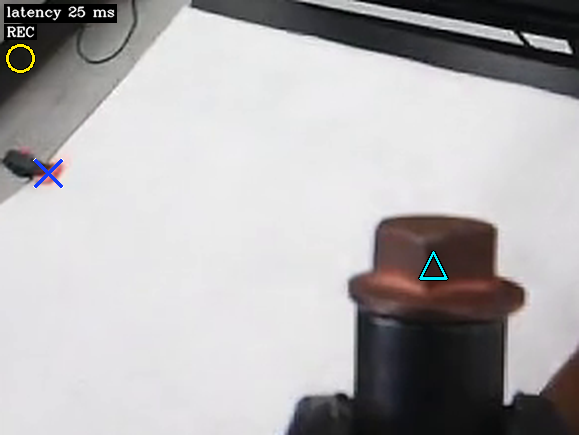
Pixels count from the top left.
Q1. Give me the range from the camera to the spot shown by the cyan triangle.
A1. about 4 inches

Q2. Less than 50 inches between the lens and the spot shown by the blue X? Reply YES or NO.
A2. YES

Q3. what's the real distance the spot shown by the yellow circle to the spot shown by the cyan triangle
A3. about 100 inches

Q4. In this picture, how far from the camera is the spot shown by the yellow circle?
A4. about 99 inches

